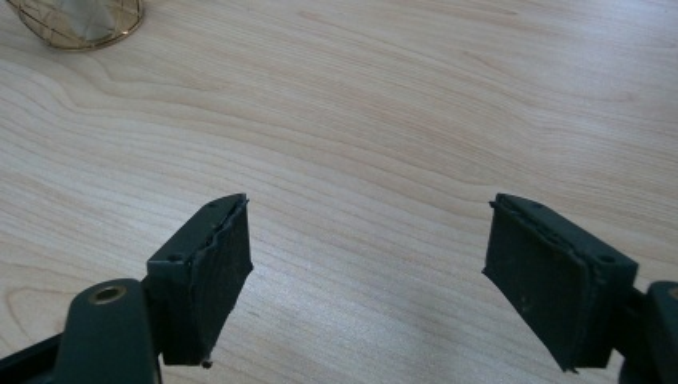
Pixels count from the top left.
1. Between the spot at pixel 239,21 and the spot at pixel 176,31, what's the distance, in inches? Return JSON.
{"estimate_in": 1.7}
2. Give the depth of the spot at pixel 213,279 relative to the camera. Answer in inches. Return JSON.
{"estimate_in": 2.9}
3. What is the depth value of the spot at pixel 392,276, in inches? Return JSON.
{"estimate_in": 5.6}
